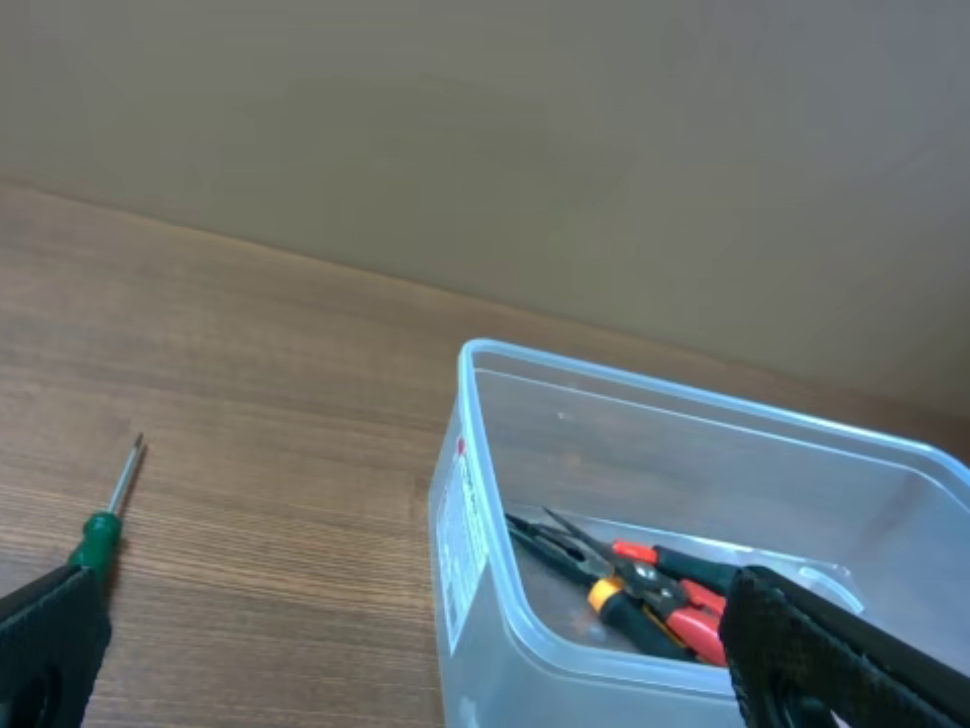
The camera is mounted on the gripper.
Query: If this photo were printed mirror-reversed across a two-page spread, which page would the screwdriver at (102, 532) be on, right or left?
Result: Right
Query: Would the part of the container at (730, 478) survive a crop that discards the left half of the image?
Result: Yes
